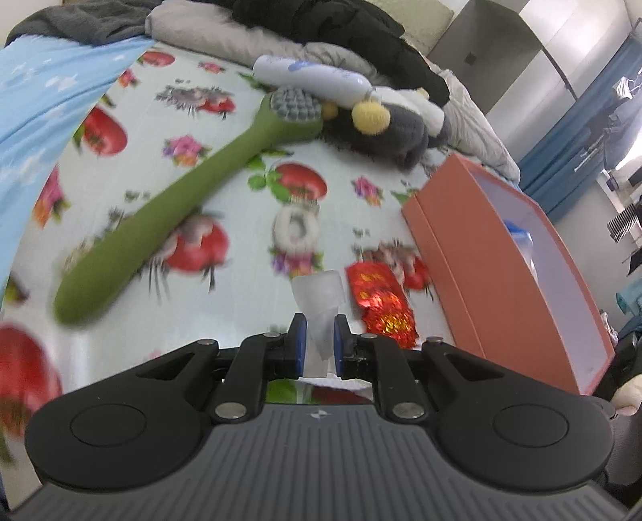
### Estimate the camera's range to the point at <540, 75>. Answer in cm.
Maybe 141.3 cm.

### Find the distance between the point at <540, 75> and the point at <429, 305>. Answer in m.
2.221 m or so.

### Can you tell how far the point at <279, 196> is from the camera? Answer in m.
Looks like 0.336 m.

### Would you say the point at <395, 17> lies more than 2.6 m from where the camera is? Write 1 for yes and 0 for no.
0

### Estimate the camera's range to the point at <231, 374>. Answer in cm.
Roughly 7.6 cm.

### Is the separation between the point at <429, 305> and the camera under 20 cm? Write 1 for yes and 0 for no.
0

